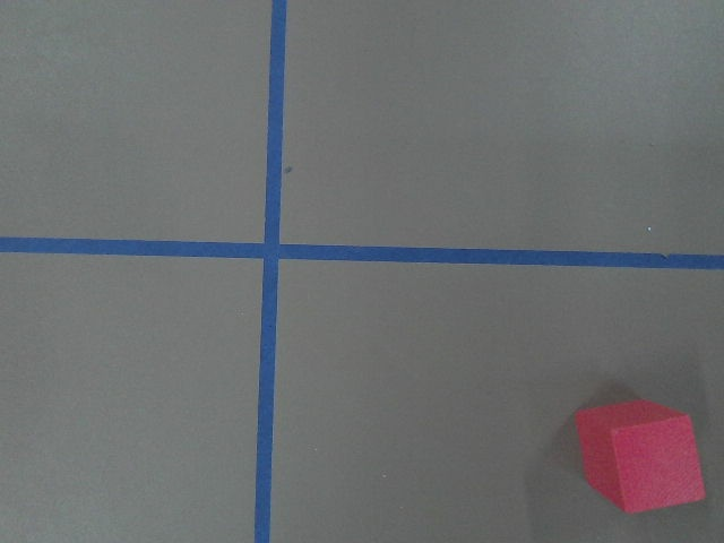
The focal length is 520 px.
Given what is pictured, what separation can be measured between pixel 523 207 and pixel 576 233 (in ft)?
0.134

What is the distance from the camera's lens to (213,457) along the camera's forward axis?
345 mm

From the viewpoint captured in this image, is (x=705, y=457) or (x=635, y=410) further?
(x=705, y=457)

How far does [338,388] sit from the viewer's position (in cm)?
35.0

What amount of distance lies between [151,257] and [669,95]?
37.3 cm

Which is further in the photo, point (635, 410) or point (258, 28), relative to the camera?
point (258, 28)

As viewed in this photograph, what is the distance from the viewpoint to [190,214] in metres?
0.351

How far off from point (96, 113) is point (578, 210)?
33.2 cm

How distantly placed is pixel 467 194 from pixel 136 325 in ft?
0.782

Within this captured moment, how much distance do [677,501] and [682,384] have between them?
0.292 feet

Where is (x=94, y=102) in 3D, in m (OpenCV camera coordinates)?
(-0.179, -0.115, 0.351)

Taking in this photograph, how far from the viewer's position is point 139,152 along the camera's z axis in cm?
35.1

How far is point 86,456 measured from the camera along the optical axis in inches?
13.48

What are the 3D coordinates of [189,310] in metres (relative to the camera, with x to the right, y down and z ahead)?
(-0.114, 0.024, 0.348)

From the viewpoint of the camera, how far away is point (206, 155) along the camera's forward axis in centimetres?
35.2

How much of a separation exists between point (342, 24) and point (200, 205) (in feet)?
0.514

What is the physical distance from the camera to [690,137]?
365 mm

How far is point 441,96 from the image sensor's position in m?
0.360

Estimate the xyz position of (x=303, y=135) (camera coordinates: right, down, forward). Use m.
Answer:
(-0.039, -0.094, 0.355)

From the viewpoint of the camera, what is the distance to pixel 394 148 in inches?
14.06
